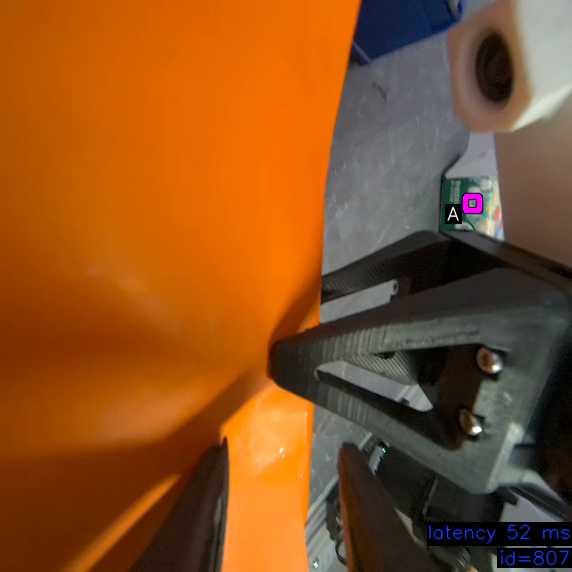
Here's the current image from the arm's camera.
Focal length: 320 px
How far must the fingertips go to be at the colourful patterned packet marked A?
0.396 metres
